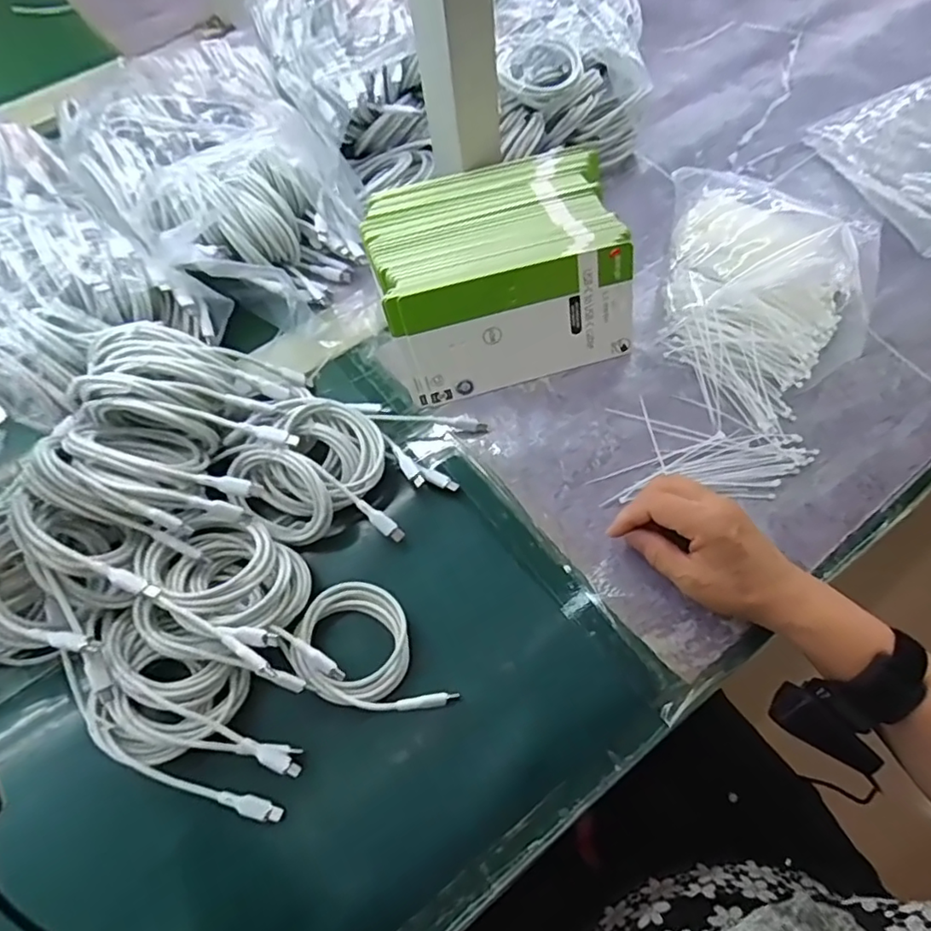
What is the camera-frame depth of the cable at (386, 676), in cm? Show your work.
Opposite edges: (331, 586), (412, 711)
Actual span across the view ~ 10.2 cm
Span in pixels = sqrt((412 - 331)**2 + (711 - 586)**2) = 149 px
Focal length ~ 600 px
Depth = focal length * actual span / span in pixels = 600 * 10.2 / 149 = 41.1 cm
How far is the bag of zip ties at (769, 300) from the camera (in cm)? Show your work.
Opposite edges: (768, 185), (768, 436)
Actual span across the view ~ 22.0 cm
Span in pixels = 436 - 185 = 251 px
Depth = focal length * actual span / span in pixels = 600 * 22.0 / 251 = 52.6 cm
